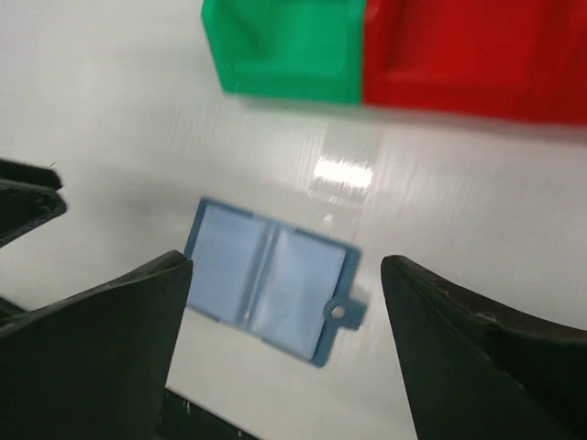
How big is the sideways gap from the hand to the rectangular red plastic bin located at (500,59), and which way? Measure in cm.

It's 15.2cm right.

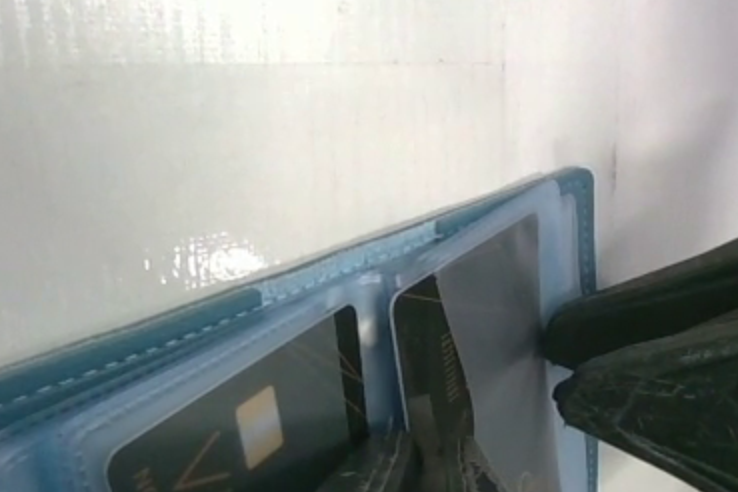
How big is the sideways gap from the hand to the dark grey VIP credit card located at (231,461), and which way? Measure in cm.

It's 2.9cm left.

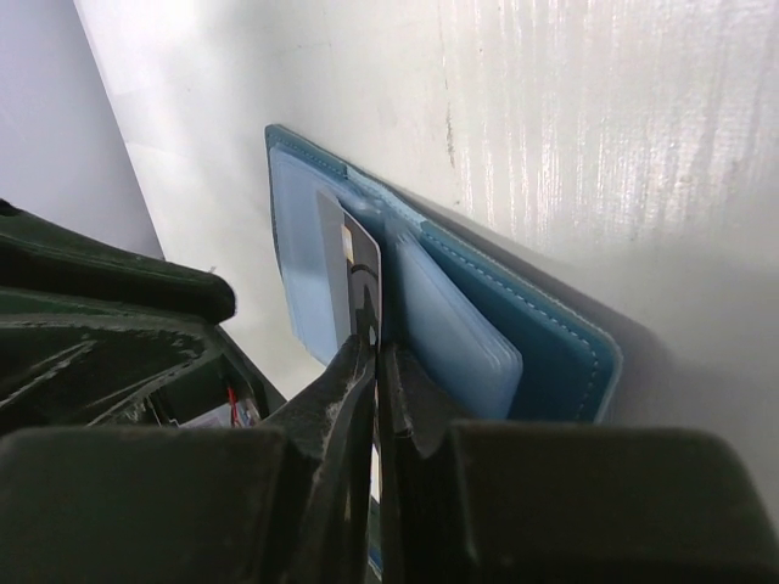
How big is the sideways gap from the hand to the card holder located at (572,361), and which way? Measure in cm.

It's 3.9cm right.

